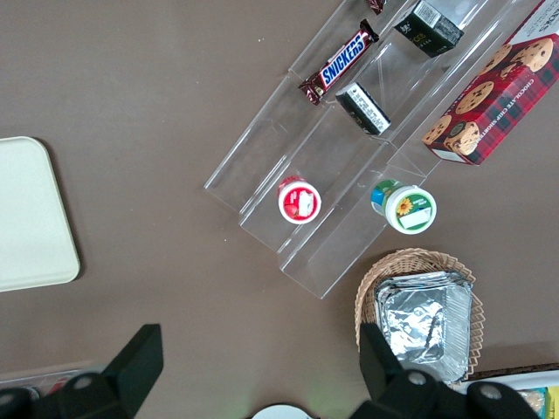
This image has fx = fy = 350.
> Work out how much farther the spot at pixel 260,274 lies from the camera than the spot at pixel 435,142 does. [m] Answer in a sentence.
Along the depth axis, the spot at pixel 260,274 lies beyond the spot at pixel 435,142 by 0.203 m.
> From where the camera is, is the spot at pixel 453,302 the more distant one compared to the spot at pixel 370,118?
Yep.
> distance from camera to the spot at pixel 328,329? [m] Answer in a sentence.
The spot at pixel 328,329 appears at a camera distance of 0.670 m.
> What's the distance to the spot at pixel 372,260 from the camera position? [m] Answer in a sentence.
From the viewpoint of this photo, the spot at pixel 372,260 is 0.652 m away.
> Say whether the spot at pixel 282,148 is located less than 1 m from the camera that shot this.
Yep.
> How far off is the spot at pixel 453,302 from the spot at pixel 260,274? [m] Answer in a sentence.
In the real scene, the spot at pixel 260,274 and the spot at pixel 453,302 are separated by 0.346 m, point to point.
